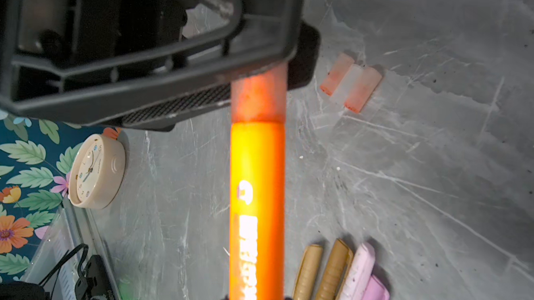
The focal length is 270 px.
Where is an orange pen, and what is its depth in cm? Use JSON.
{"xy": [264, 224], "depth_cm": 6.7}
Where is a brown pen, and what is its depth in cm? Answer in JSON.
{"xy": [340, 256], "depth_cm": 21.0}
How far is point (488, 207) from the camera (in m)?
0.175
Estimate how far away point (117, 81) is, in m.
0.068
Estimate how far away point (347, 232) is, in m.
0.222
